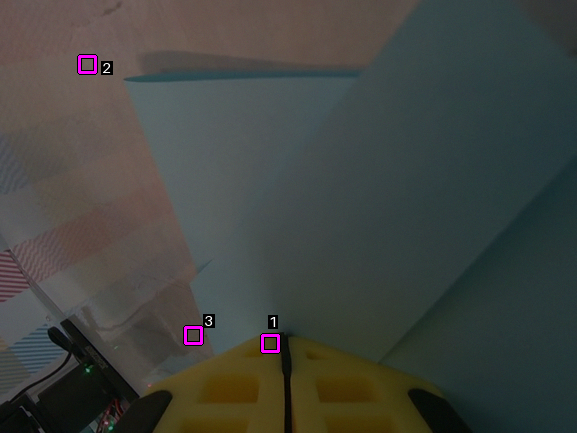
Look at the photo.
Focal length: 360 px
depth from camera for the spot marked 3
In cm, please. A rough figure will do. The spot marked 3 has a depth from the camera of 14 cm.
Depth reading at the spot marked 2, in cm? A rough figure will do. The estimated depth of the spot marked 2 from the camera is 9 cm.
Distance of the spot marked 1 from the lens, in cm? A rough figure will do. From the lens, the spot marked 1 is about 8 cm away.
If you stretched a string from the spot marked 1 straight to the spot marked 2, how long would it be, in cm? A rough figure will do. The spot marked 2 lies at a distance from the spot marked 1 of about 8 cm.
